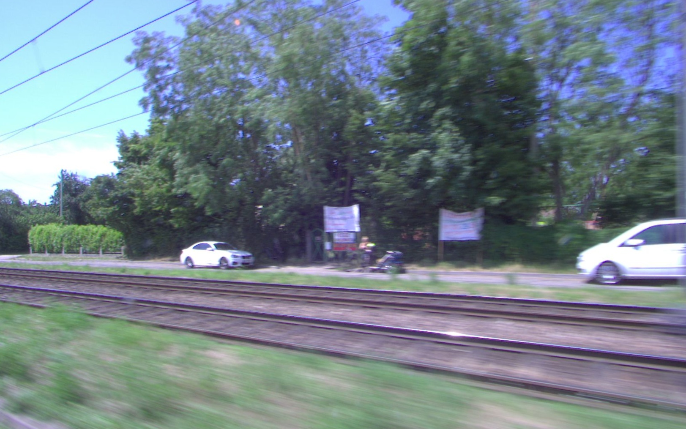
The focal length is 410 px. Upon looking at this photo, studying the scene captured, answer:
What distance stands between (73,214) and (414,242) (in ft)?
187

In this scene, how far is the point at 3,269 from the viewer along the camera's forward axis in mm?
21630

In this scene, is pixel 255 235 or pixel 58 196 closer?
pixel 255 235

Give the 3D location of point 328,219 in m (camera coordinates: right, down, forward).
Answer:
(-0.77, 0.29, 22.61)

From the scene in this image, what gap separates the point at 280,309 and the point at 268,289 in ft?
12.2

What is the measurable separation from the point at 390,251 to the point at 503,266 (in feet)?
17.6

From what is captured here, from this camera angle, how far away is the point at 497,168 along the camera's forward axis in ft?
54.6

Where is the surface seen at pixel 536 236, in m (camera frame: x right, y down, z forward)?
(7.83, 0.85, 16.87)

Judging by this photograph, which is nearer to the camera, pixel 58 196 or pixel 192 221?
pixel 192 221

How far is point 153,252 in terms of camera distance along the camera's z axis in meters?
30.3

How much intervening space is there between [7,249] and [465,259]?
5449 cm

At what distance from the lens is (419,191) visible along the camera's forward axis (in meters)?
18.0

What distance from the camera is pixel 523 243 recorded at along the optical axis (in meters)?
16.9

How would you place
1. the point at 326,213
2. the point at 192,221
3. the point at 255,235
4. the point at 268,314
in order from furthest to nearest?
the point at 192,221, the point at 255,235, the point at 326,213, the point at 268,314

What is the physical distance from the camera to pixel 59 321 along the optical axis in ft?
18.4

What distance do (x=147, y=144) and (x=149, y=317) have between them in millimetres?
24270

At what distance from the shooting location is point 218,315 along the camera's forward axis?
26.6 feet

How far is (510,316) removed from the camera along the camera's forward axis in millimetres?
7262

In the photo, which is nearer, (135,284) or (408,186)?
(135,284)

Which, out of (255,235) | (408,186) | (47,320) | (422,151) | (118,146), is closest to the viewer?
(47,320)

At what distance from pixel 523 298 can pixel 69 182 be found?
65106 millimetres

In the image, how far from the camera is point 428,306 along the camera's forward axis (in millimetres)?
8060

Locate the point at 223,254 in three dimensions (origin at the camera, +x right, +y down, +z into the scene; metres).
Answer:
(-6.11, 1.96, 21.14)
